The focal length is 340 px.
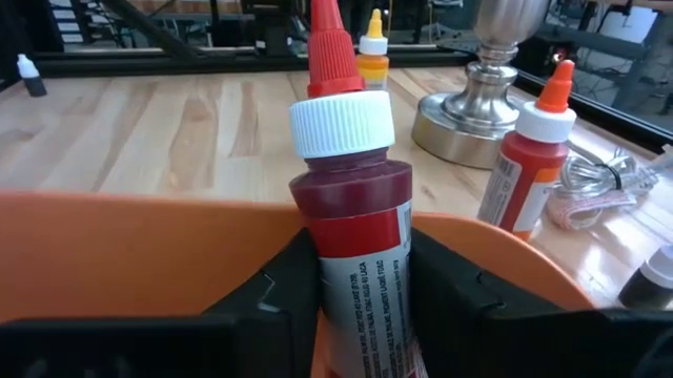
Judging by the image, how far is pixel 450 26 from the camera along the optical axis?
4.581 m

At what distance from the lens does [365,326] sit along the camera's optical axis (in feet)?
0.285

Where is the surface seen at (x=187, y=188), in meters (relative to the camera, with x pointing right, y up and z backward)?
(-0.118, -0.001, -0.276)

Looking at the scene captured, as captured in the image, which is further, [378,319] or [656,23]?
[656,23]

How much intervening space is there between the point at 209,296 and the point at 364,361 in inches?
2.21

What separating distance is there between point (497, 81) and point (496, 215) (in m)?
0.160

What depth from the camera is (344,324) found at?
3.49 inches

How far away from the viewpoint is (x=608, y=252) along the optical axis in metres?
0.232

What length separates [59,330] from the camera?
0.115ft

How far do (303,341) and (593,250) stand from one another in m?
0.244

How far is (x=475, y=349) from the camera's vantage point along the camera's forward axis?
0.214 feet

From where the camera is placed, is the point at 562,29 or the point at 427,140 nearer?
the point at 427,140

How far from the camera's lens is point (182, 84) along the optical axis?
0.495 metres

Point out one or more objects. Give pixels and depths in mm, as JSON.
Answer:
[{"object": "small red bottle", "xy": [352, 210], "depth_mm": 81}]

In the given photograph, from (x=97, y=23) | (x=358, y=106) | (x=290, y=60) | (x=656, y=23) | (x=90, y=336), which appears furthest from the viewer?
(x=656, y=23)

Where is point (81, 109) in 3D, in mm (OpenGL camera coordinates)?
(-300, 93, -402)

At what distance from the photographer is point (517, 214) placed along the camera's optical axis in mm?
206

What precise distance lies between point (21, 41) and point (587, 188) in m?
0.683
